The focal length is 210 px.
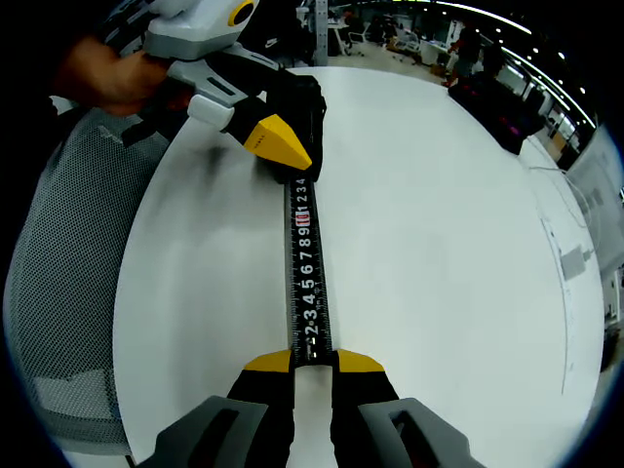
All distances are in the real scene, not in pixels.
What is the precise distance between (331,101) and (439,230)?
0.228 metres

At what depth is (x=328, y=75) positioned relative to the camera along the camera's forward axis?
0.295m

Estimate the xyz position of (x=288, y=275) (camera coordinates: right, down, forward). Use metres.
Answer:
(-0.016, 0.017, 0.129)

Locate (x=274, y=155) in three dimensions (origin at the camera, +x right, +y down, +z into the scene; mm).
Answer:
(-28, -66, 136)

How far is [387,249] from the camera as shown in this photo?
0.503 feet

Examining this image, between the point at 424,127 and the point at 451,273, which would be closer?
the point at 451,273

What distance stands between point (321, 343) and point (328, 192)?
4.82 inches

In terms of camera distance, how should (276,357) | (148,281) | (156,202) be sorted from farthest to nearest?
(156,202), (148,281), (276,357)

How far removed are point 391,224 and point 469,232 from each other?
87 millimetres

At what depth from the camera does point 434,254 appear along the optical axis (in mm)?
151

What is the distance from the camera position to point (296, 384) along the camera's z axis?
0.116 m

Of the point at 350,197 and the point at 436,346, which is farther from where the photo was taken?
the point at 350,197

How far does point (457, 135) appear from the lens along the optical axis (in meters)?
0.227

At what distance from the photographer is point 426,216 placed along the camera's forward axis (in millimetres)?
165

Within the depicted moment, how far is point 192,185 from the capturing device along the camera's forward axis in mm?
187

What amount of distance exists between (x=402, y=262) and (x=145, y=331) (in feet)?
0.736

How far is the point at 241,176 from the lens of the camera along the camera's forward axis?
0.186m
